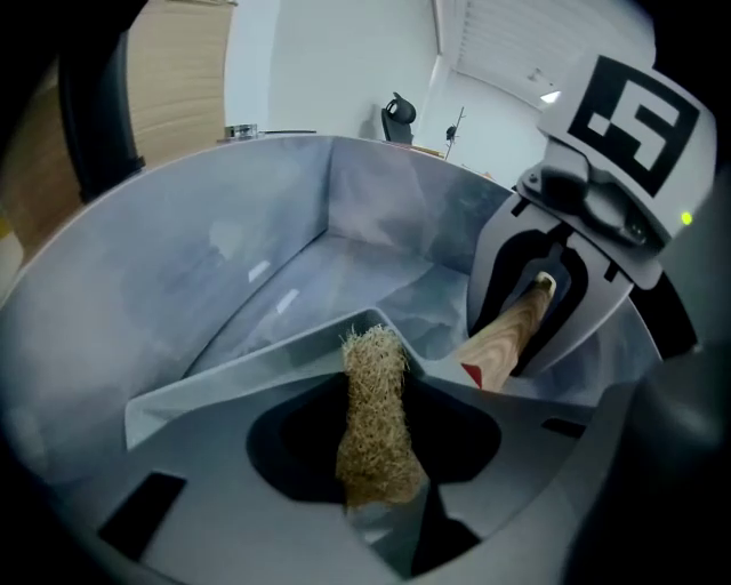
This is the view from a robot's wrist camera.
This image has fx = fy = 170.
Between the point at (384,265) and the point at (251,382), which is further from where the shot was taken?
the point at (384,265)

Is the point at (230,194) less than 4.8 cm out from the lens? Return a boolean.
false

need distance the point at (384,265) to the point at (305,154)
(Unit: cm) Round it.
15 cm

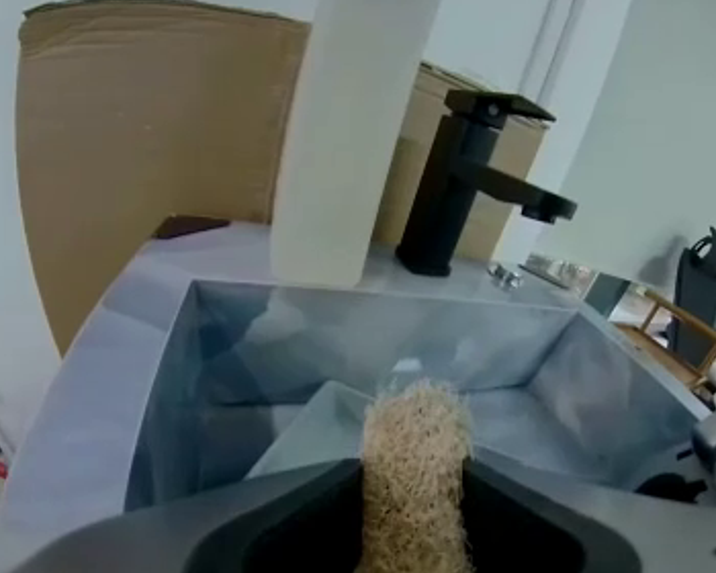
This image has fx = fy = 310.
Between the point at (428,111) and the point at (138,461), which is further from where the shot was taken?
the point at (428,111)

Is the point at (367,447) less than 6 cm out from the lens? Return a boolean.
false

need distance the point at (637,381) to the point at (195,488)
(Unit: cm) Round it.
42 cm

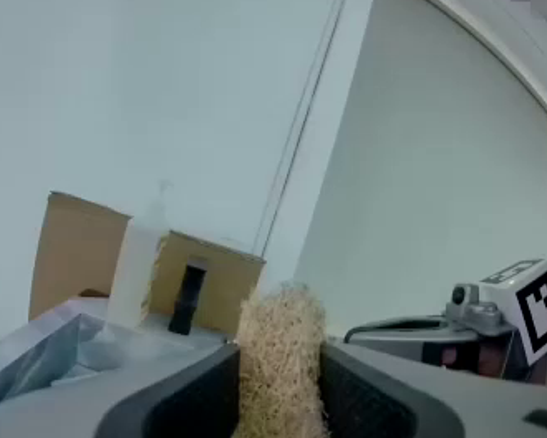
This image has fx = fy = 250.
Between the point at (135,243) and the point at (216,68), which is further from where the shot was taken?
the point at (216,68)

Is the point at (290,175) less than 100 cm out from the lens? Return a boolean.
true

need distance the point at (208,286) to the point at (290,175)
(Unit: cm) Round it.
36 cm

